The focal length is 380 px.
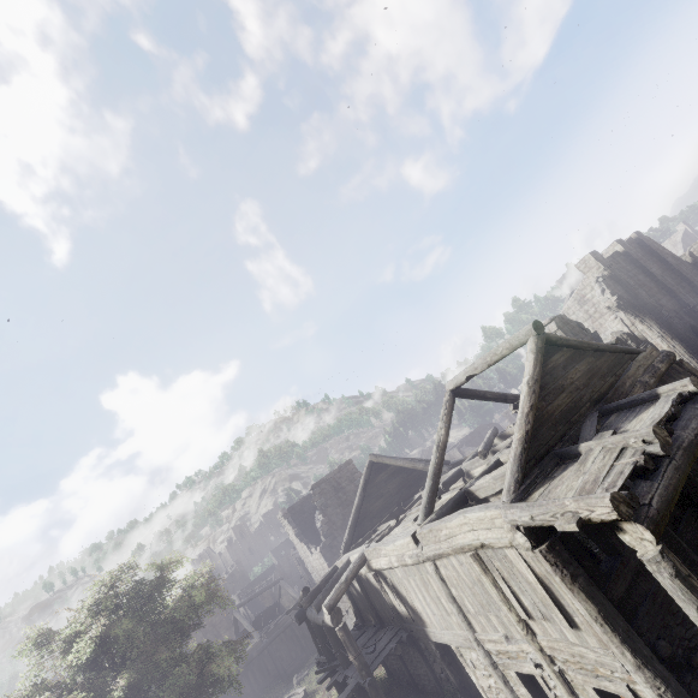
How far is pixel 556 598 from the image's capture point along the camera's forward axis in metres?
7.80

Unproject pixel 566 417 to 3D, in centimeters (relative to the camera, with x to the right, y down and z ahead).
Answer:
(570, 180, 1003)

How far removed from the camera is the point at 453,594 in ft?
36.0

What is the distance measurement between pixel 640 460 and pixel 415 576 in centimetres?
848

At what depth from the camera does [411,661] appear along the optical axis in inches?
611

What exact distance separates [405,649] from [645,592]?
11396 millimetres

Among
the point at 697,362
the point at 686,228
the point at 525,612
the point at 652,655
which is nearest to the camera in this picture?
the point at 652,655

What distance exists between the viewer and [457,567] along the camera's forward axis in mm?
10395

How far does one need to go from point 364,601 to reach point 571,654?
11529 millimetres

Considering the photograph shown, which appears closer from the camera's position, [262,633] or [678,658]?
[678,658]

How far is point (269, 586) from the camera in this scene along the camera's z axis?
38283 millimetres

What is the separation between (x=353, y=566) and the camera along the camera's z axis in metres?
15.1

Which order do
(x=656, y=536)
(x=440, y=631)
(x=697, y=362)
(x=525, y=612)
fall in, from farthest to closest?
(x=697, y=362), (x=440, y=631), (x=525, y=612), (x=656, y=536)

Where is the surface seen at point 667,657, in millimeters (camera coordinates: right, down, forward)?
(5820, 5642, 7027)

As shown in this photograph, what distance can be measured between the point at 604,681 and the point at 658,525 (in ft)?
12.7

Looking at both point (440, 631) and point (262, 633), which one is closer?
point (440, 631)

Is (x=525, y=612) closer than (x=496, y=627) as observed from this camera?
Yes

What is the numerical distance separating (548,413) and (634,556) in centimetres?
335

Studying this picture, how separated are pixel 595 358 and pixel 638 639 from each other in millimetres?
7178

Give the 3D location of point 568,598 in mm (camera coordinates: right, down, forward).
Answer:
(4315, 4900, 7544)

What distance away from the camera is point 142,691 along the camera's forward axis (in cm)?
1561

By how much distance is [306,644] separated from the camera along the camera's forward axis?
108ft

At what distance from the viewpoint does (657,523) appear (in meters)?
6.04
